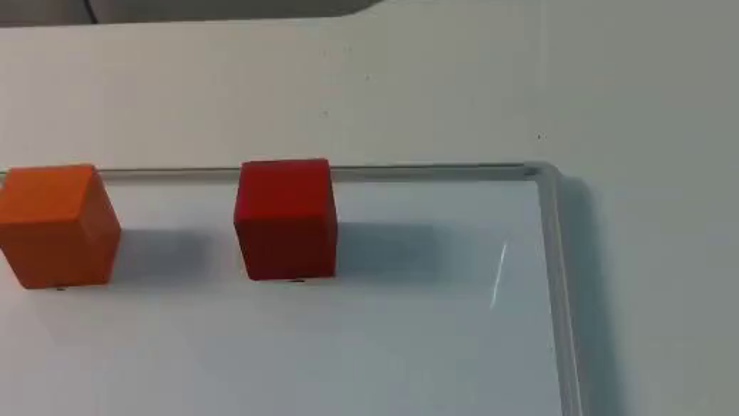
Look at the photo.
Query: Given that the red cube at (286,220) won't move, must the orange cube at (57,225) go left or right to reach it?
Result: Right
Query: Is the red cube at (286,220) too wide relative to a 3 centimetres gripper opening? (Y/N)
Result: Y
